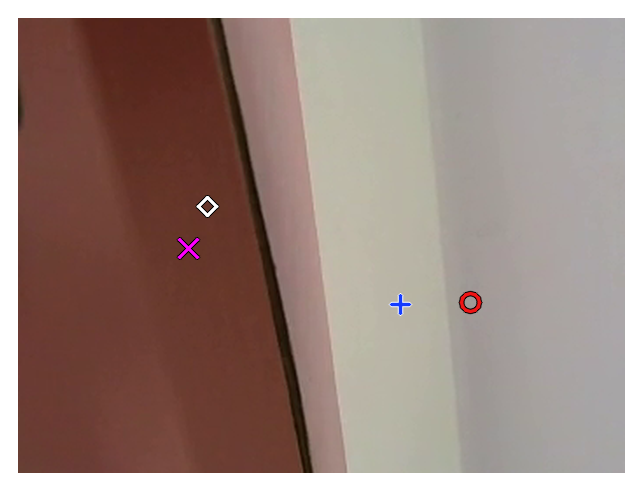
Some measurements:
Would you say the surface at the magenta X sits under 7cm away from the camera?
No
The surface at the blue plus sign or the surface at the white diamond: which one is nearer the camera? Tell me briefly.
The surface at the white diamond, I think.
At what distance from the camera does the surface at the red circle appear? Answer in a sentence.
The camera is 50.9cm from the surface at the red circle.
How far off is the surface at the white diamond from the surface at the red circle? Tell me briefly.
Close to 41.7cm.
